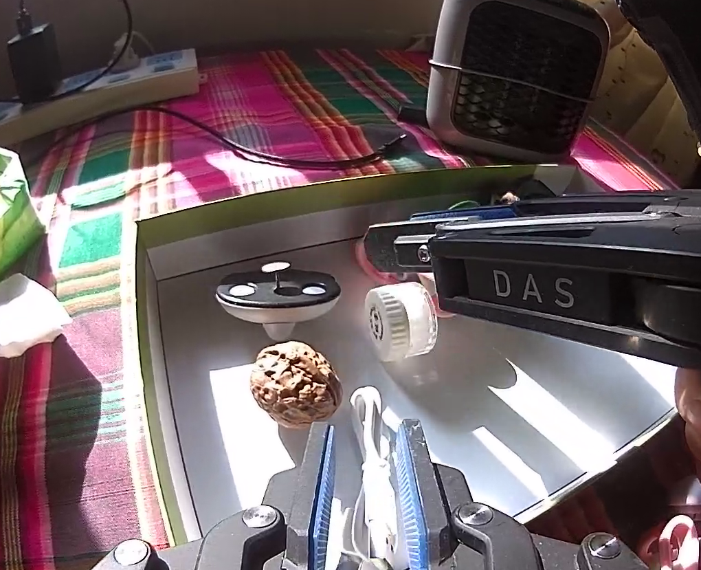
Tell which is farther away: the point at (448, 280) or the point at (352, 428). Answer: point at (352, 428)
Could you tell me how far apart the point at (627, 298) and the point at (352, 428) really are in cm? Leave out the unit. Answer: 10.3
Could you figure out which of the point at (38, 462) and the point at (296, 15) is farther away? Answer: point at (296, 15)
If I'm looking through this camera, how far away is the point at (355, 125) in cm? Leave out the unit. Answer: 29.6
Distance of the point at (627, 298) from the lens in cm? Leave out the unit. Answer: 5.7
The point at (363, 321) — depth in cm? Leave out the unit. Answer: 17.0
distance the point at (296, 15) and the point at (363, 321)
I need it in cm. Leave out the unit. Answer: 45.8
